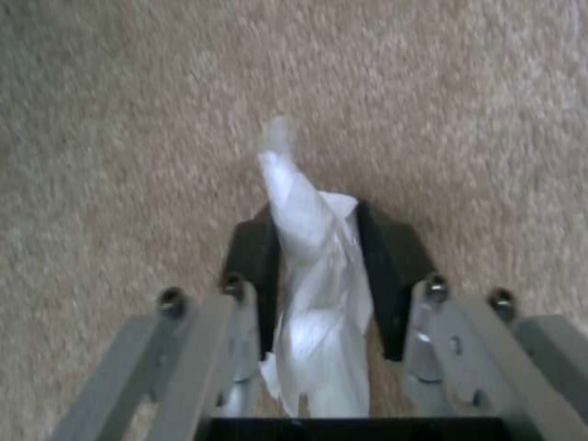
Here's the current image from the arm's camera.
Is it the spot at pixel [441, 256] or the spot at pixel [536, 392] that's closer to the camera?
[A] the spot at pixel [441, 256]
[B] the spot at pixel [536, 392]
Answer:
B
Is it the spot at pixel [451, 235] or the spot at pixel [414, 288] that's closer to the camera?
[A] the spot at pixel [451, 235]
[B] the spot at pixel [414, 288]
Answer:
B
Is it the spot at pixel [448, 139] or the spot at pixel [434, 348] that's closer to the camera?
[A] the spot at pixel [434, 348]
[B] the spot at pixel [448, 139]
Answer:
A
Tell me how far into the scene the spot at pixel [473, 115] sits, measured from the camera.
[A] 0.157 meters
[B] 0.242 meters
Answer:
A
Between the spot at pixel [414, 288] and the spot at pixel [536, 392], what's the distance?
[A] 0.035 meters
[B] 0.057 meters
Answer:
A
